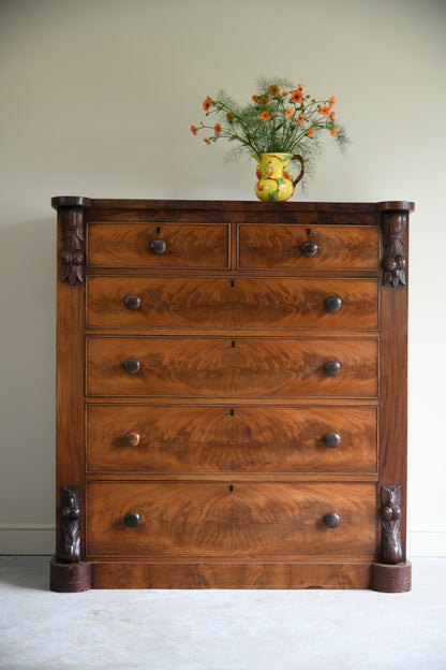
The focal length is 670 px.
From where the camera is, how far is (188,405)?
247 centimetres

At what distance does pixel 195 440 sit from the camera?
2469mm

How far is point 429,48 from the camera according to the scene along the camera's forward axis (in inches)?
121

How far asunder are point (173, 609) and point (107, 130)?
2035 mm

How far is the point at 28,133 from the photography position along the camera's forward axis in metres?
3.03

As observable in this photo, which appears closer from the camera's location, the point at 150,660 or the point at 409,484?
the point at 150,660

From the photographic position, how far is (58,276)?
2459 millimetres

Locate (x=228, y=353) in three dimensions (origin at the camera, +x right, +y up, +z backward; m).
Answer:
(0.02, -0.07, -2.47)

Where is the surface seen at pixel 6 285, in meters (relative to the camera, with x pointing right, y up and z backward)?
(-0.97, 0.22, -3.03)

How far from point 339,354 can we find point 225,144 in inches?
45.6

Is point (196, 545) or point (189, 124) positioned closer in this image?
point (196, 545)

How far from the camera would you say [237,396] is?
8.12 feet

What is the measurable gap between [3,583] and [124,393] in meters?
0.89

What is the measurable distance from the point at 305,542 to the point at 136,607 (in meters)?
0.64

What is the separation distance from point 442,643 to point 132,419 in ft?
4.14

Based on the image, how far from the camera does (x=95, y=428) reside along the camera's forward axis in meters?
2.47

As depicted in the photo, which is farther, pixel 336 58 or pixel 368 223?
pixel 336 58

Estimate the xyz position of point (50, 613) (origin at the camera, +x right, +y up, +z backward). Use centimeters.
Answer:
(-58, -94, -227)

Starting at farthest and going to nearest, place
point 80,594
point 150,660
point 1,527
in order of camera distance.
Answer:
point 1,527
point 80,594
point 150,660

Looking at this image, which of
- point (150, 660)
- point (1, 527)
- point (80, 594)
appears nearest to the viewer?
point (150, 660)

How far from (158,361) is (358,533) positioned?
973 millimetres

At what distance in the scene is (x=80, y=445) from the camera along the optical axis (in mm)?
2459

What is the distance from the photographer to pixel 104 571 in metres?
2.46
